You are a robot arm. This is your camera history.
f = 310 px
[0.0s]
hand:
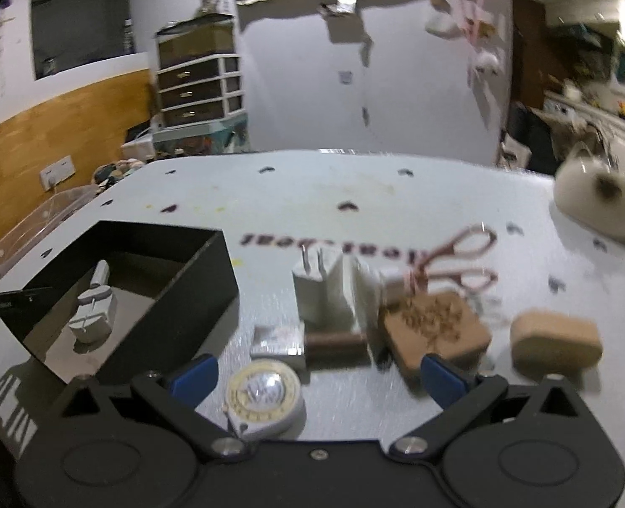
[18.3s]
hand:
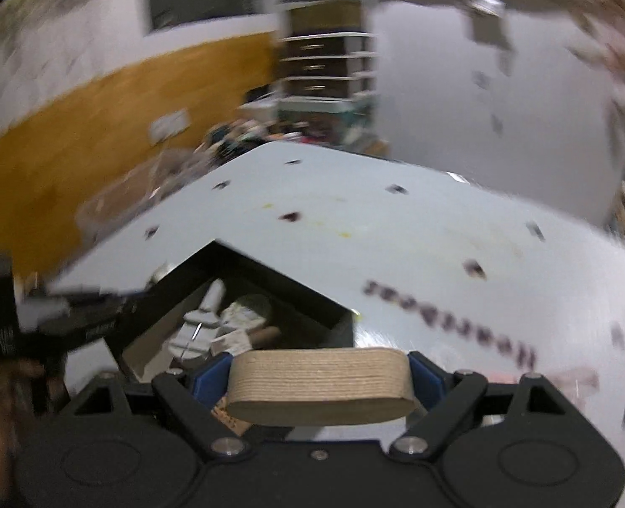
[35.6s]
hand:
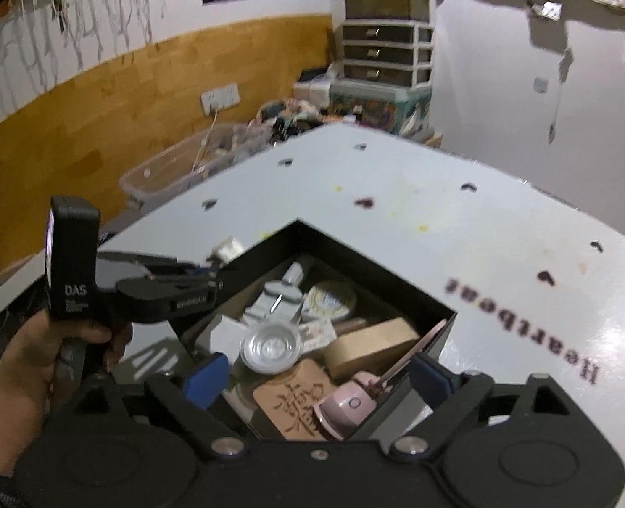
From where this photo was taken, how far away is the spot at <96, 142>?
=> Close to 33.2 inches.
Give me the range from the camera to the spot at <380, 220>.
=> Approximately 17.6 inches.
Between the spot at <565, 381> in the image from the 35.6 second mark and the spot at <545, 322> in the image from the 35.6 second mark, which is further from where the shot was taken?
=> The spot at <545, 322> in the image from the 35.6 second mark is further away.
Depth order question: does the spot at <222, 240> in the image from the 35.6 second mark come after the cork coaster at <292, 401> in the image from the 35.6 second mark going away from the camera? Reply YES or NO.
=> YES
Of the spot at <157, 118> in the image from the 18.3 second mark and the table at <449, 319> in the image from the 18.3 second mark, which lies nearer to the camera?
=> The closer one is the table at <449, 319> in the image from the 18.3 second mark.
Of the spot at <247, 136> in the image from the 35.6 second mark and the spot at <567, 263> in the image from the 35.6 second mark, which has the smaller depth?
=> The spot at <567, 263> in the image from the 35.6 second mark, by the look of it.
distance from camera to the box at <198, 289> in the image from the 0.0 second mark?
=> The depth is 9.3 inches.
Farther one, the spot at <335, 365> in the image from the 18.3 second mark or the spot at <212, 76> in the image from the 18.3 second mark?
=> That would be the spot at <212, 76> in the image from the 18.3 second mark.
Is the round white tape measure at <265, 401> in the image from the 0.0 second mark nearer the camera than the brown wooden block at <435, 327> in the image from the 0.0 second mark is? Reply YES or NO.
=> YES
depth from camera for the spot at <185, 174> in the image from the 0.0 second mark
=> It's 24.6 inches away.
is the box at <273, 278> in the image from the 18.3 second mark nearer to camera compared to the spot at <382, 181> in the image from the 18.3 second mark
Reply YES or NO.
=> YES
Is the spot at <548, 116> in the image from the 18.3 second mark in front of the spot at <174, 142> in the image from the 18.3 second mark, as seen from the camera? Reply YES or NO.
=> YES
